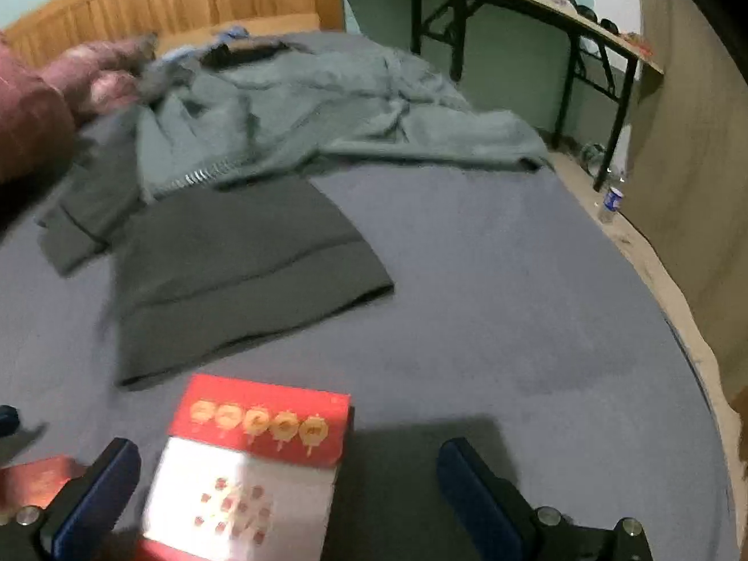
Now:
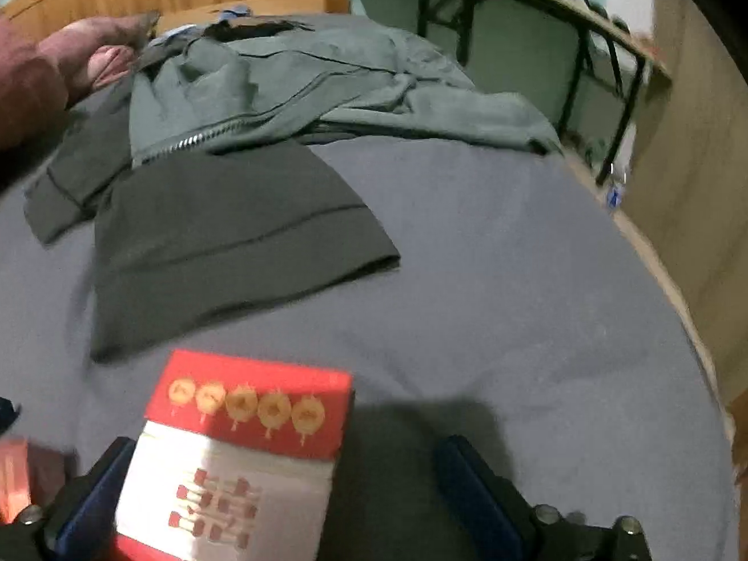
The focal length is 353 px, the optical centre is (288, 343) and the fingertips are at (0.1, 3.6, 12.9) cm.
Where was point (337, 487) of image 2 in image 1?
[339, 492]
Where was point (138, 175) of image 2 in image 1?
[150, 212]
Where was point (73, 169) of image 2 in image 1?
[85, 202]
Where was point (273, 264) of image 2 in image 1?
[280, 296]
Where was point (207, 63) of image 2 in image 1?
[210, 97]
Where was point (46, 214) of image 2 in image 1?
[61, 245]
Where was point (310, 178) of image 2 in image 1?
[312, 212]
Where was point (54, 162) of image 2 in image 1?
[67, 195]
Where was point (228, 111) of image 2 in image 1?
[232, 146]
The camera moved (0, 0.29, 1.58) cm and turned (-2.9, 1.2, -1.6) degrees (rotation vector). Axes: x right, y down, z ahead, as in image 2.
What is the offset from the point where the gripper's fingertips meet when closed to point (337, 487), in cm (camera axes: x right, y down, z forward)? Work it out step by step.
In image 1: (339, 492)
Lens distortion: too large to triangulate
Estimated depth ≈ 9.8 cm
Right of the camera ≈ 1.5 cm
Down from the camera ≈ 4.3 cm
From the fingertips = (right, down, depth) - fingertips = (1.5, 4.3, 9.8) - (0.1, 3.6, 12.9) = (1.4, 0.7, -3.1) cm
Would closing now pinch that exact spot? maybe
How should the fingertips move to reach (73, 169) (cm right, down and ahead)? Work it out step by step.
In image 1: (85, 202)
Lens distortion: too large to triangulate
Estimated depth ≈ 19.5 cm
Right of the camera ≈ -15.4 cm
Down from the camera ≈ -12.4 cm
From the fingertips = (right, down, depth) - fingertips = (-15.4, -12.4, 19.5) - (0.1, 3.6, 12.9) = (-15.5, -16.0, 6.6) cm
Would closing now pinch that exact spot? no
